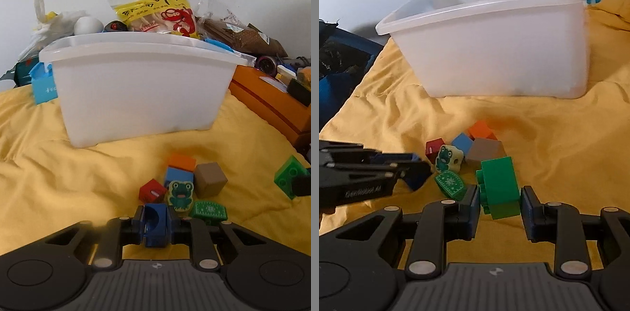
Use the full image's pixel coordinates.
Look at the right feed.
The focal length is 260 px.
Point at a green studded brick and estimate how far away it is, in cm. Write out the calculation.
Position in the image: (499, 188)
Edges: (493, 159), (504, 218)
Apparent span = √((504 - 493)² + (218 - 159)²) = 60 px
Actual span ≈ 3.3 cm
Depth = focal length × actual span / apparent span = 260 × 3.3 / 60 = 14.3 cm
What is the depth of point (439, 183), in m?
0.25
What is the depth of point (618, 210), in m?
0.09
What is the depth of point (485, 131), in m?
0.29
